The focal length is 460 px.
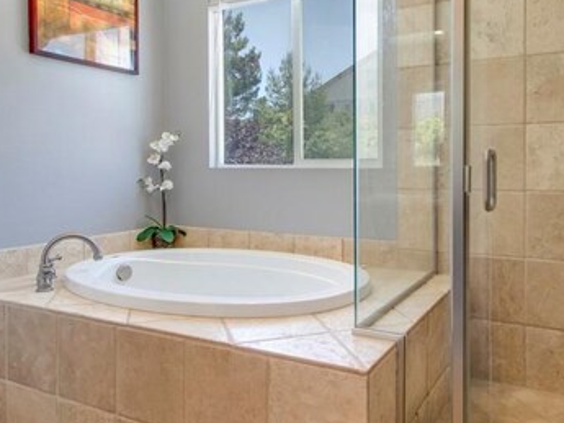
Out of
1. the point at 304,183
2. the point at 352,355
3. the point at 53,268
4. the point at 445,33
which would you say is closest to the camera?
the point at 352,355

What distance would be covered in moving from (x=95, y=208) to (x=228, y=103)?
97cm

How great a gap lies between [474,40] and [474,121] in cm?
32

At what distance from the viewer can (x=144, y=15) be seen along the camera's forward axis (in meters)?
2.93

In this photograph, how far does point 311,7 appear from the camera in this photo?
259 centimetres

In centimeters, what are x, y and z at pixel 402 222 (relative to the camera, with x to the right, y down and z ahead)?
(53, 5, 197)

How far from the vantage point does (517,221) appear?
6.06 feet

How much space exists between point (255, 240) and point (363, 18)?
1.49 meters

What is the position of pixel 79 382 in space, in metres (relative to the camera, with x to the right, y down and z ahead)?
(-0.69, 0.59, 1.80)

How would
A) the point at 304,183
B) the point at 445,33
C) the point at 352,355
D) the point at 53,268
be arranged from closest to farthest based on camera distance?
the point at 352,355, the point at 445,33, the point at 53,268, the point at 304,183

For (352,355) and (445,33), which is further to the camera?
(445,33)

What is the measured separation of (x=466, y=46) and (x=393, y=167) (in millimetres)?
699

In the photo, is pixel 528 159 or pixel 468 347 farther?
pixel 528 159

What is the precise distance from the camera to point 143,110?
2.98 m

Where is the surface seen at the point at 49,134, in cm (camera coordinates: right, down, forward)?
(-116, -40, 252)

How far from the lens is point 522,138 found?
1818 millimetres

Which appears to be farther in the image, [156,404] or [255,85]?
[255,85]

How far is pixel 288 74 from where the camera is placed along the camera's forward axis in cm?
271

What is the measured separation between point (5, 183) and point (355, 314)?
1770mm

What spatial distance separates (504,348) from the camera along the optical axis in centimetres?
187

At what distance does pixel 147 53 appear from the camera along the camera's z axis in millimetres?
2981

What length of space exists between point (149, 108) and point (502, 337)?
240 centimetres

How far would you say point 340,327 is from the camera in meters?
1.57
